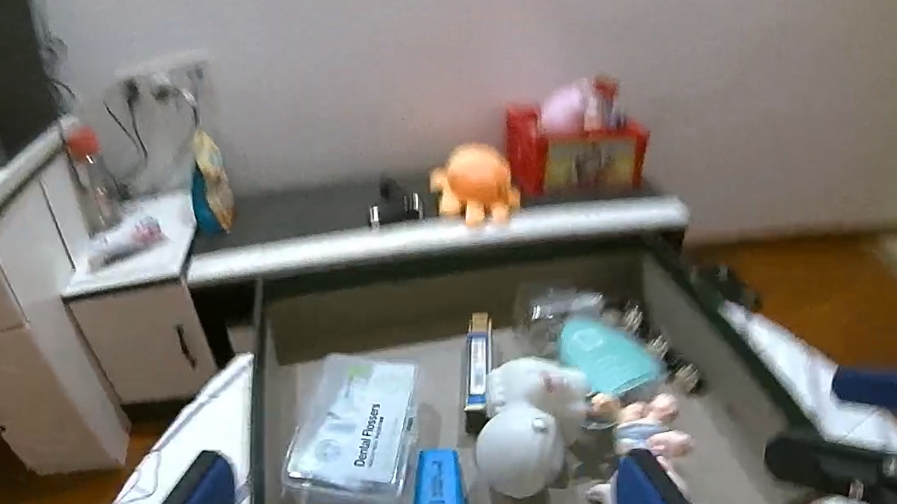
> I want a half-size crop that includes the part of the grey open tray at (260,431). Which half do I discard, right or left?
right
> With the camera turning leftward, would whatever is at the centre of the current view leave the shot earlier or later than the grey open tray at (260,431)?
earlier
